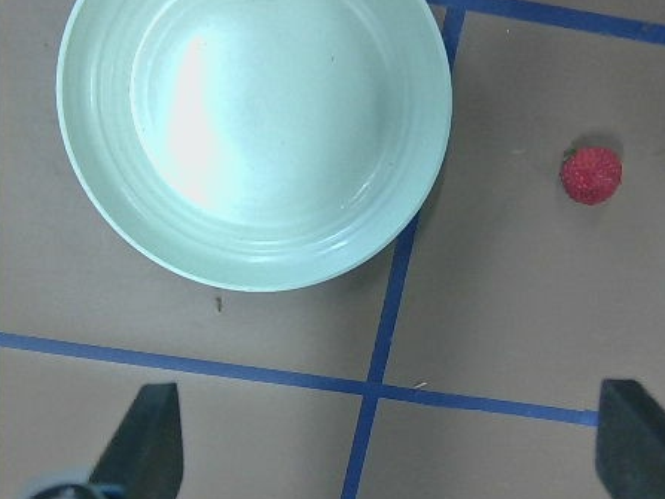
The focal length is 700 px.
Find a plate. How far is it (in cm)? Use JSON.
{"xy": [255, 91], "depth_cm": 36.8}
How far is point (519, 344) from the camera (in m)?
0.431
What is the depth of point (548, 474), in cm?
46.7
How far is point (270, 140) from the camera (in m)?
0.377
